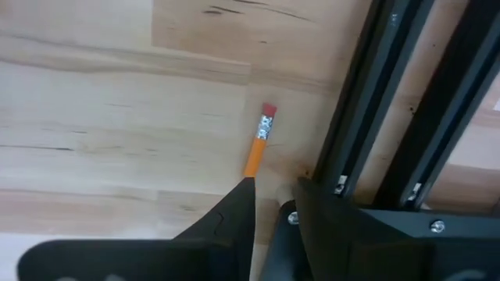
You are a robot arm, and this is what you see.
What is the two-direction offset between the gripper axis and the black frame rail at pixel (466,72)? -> 10.6 cm to the right, 4.3 cm up.
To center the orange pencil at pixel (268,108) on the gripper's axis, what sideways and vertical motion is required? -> 0.1 cm to the left, 2.1 cm up.
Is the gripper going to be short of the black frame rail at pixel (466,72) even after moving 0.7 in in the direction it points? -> Yep.
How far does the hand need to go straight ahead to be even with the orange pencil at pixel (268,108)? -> About 5.3 cm.
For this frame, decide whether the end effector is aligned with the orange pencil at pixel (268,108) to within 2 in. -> Yep.
